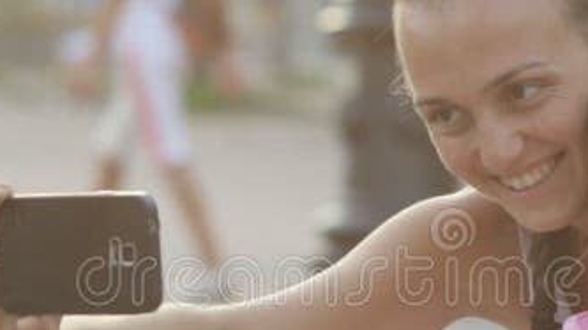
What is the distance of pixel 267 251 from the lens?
2229 centimetres

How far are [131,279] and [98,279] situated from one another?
6 cm

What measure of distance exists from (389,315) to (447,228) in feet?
0.81

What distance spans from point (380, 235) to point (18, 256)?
90 centimetres

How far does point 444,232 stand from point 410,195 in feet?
42.1

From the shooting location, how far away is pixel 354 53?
19320 millimetres

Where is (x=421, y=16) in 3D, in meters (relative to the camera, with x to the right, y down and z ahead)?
(0.14, -0.17, 5.69)

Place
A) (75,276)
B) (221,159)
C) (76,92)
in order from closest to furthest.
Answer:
1. (75,276)
2. (76,92)
3. (221,159)

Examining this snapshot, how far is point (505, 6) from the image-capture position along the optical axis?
560 cm

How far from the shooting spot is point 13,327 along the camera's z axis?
564cm

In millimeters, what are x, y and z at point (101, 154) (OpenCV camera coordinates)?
(-726, -40, 19169)

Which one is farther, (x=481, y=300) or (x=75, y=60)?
(x=75, y=60)

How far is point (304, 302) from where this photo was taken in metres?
6.35

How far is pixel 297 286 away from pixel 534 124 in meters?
0.86

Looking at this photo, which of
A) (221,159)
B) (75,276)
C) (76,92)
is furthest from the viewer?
(221,159)

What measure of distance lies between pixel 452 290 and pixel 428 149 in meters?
12.6

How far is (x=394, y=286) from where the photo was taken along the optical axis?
6.28 metres

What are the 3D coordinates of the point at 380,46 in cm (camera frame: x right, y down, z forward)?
(32, -44, 1897)

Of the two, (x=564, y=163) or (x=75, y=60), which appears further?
(x=75, y=60)

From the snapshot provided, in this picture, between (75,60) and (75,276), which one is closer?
(75,276)

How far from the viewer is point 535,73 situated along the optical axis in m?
5.59

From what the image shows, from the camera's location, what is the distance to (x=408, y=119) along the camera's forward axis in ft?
60.8

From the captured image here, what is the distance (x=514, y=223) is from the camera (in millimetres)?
6105
